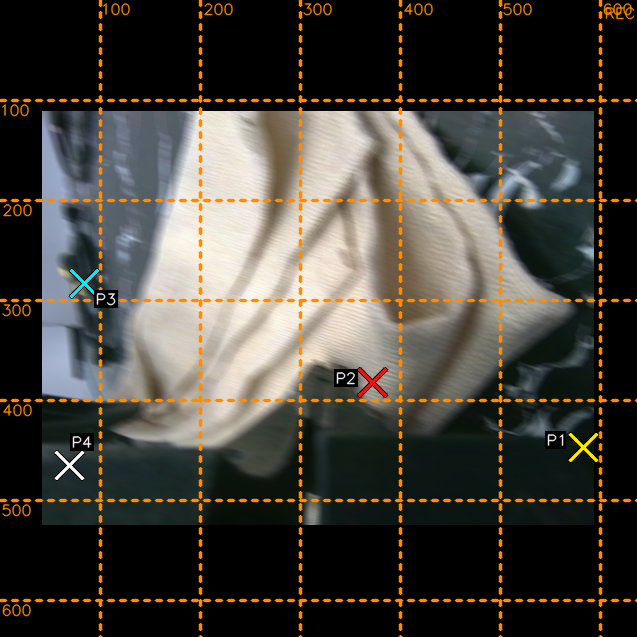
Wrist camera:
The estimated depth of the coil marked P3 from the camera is forty-seven centimetres.
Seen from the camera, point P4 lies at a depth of three centimetres.
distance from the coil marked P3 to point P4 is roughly fifty centimetres
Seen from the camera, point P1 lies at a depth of nine centimetres.
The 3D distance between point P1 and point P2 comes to five centimetres.
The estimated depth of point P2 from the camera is twelve centimetres.
